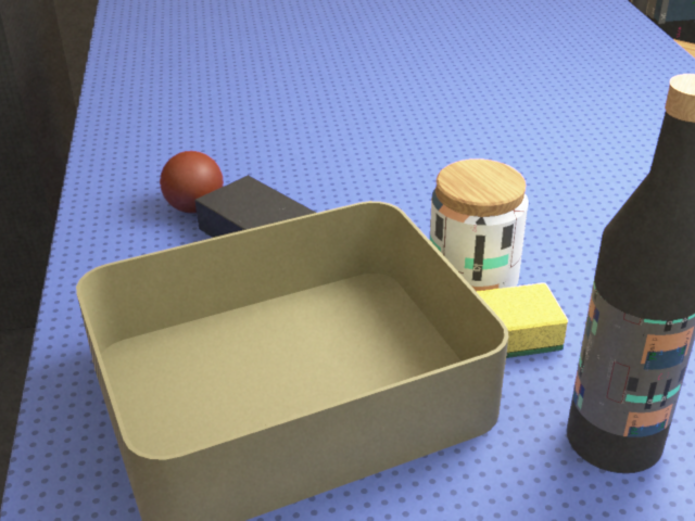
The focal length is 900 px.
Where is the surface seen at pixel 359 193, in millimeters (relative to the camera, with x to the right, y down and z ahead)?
(14, -75, 1005)

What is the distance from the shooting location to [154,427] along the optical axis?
71.7 cm

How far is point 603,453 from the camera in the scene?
667 millimetres

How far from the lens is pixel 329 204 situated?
987mm

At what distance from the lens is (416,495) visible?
0.660 metres

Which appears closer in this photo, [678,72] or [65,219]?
[65,219]

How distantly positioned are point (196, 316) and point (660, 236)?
1.414 ft

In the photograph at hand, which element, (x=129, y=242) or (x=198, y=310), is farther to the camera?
(x=129, y=242)

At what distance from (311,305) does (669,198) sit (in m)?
0.378

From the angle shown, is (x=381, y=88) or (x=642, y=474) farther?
(x=381, y=88)

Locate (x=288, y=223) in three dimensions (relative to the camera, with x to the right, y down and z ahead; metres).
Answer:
(-0.053, -0.034, 0.808)

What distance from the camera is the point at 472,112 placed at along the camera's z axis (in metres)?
1.166

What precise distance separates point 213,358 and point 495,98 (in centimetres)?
60.5

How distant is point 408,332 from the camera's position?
80.5 centimetres

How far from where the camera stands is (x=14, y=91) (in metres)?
1.523

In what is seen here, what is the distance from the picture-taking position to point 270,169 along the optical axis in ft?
3.447

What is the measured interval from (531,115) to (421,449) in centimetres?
60.6
